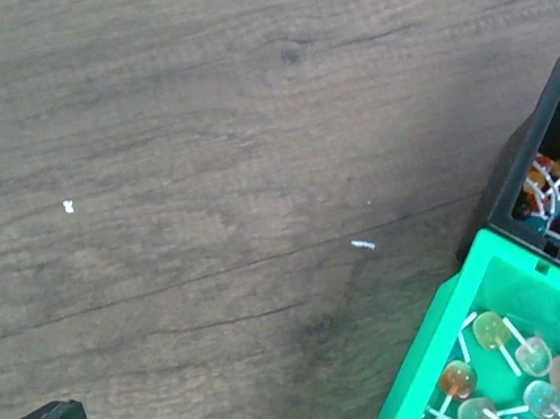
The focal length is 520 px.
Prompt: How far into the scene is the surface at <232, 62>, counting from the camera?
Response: About 36.6 centimeters.

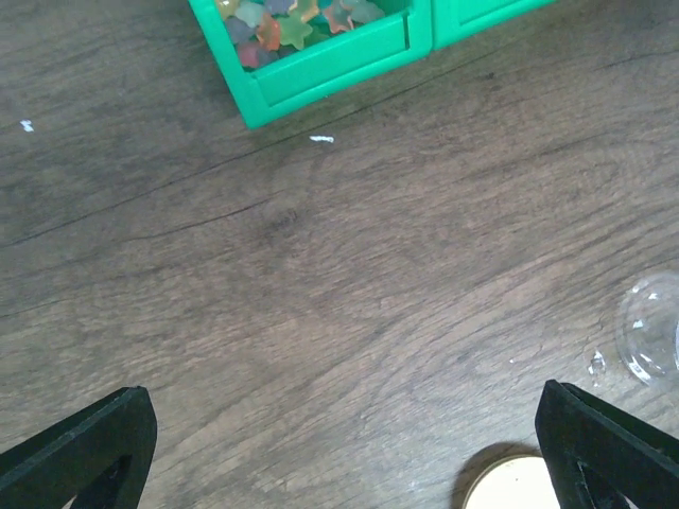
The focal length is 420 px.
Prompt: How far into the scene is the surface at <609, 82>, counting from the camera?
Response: About 28.8 centimeters.

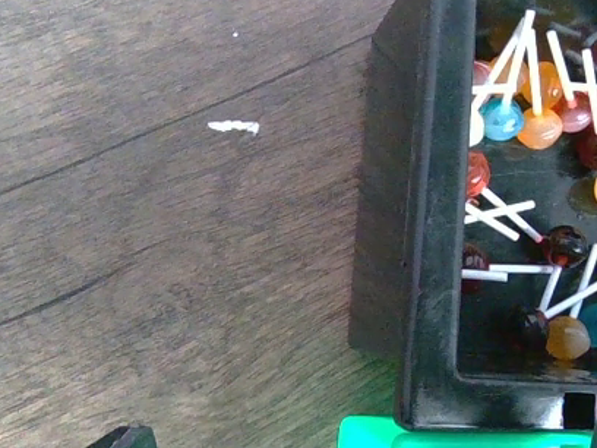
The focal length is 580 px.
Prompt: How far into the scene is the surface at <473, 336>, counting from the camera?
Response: About 17.9 centimeters.

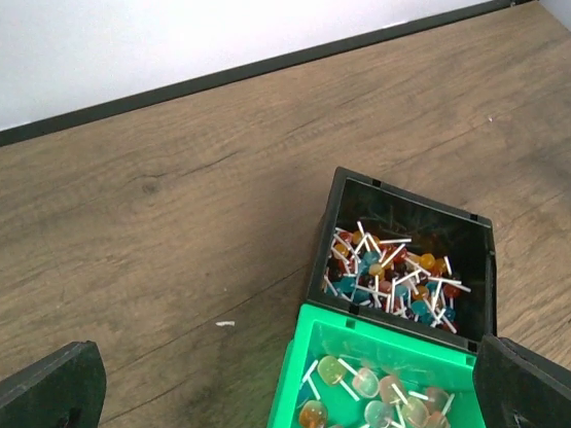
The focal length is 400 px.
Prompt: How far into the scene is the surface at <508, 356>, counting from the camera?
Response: About 8.1 centimeters.

